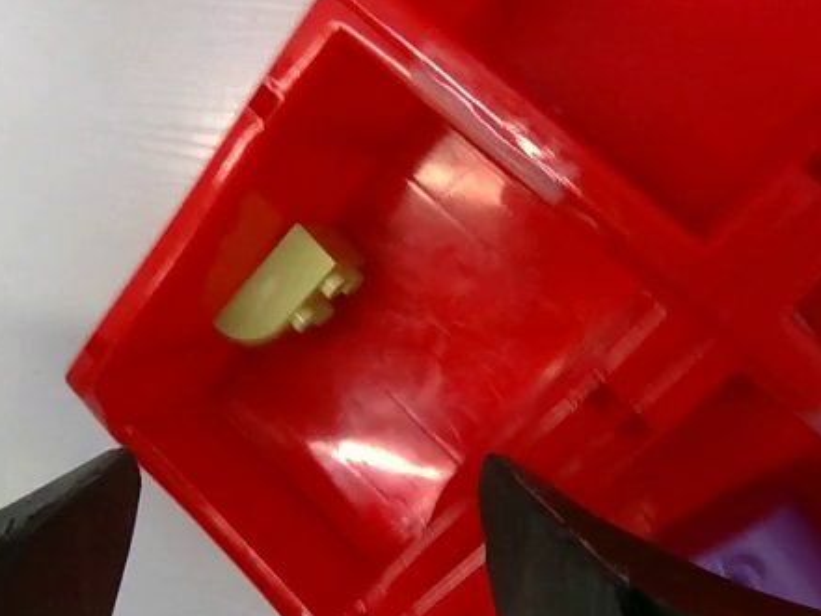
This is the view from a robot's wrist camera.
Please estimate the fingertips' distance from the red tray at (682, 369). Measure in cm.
About 8.5 centimeters straight-line.
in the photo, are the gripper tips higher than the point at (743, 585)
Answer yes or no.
Yes.
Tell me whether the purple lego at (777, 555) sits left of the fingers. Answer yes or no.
No.
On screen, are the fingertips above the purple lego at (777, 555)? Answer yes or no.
Yes.
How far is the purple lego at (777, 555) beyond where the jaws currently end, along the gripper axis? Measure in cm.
Around 0.7 centimeters forward.
